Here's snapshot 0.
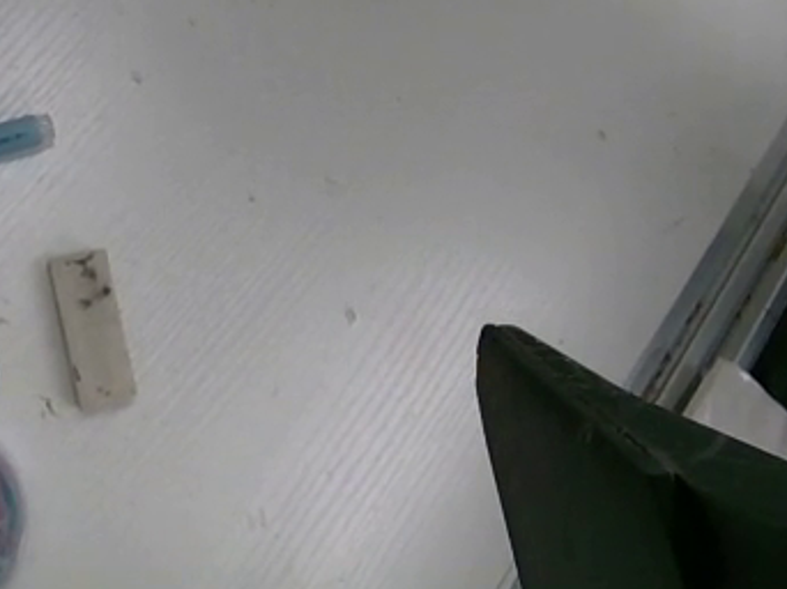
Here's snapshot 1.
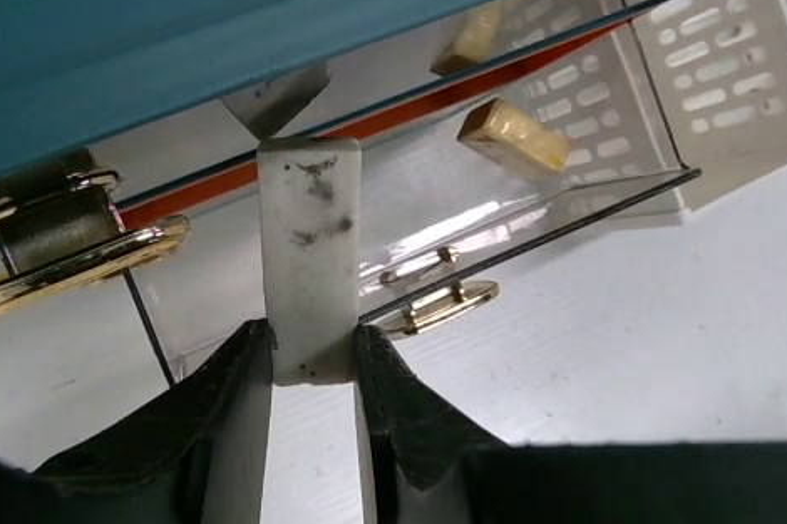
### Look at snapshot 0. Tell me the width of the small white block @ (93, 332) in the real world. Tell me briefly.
My estimate is 2.1 centimeters.

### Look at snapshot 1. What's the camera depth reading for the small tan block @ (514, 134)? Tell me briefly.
Close to 21.8 centimeters.

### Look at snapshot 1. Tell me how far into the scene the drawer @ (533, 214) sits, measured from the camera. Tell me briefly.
About 34.2 centimeters from the camera.

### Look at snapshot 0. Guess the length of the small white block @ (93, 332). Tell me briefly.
Somewhere around 5.6 centimeters.

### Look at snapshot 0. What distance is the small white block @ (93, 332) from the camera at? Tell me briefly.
The camera is 31.6 centimeters from the small white block @ (93, 332).

